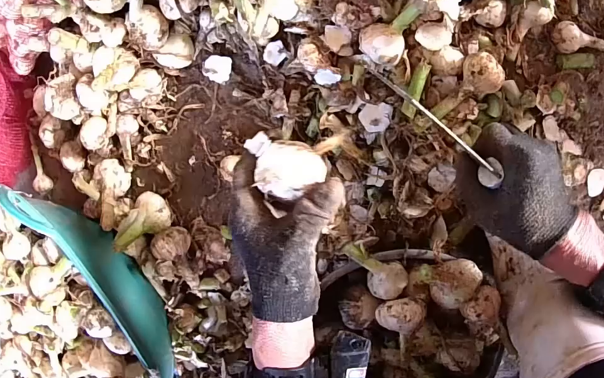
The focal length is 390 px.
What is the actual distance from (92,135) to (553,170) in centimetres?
53.9

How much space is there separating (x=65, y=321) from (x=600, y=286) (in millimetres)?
642

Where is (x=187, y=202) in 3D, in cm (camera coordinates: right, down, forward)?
(-16.9, 2.4, 55.6)

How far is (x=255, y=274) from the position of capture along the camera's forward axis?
0.271m

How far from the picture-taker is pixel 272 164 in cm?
27.8

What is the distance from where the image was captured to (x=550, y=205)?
0.243 metres

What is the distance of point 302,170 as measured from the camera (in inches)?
10.80

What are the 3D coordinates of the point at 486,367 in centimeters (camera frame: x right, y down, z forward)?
(22.5, 24.0, 42.2)

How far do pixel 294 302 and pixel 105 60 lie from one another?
1.191 feet

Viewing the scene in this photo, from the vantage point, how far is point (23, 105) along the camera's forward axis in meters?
0.610

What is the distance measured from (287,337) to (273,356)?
2.0cm

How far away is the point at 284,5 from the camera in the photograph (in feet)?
1.210

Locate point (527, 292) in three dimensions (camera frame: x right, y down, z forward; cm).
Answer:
(22.0, 11.3, 33.1)

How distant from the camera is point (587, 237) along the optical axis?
243 mm

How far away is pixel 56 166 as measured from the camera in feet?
2.027

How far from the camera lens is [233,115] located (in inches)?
19.51
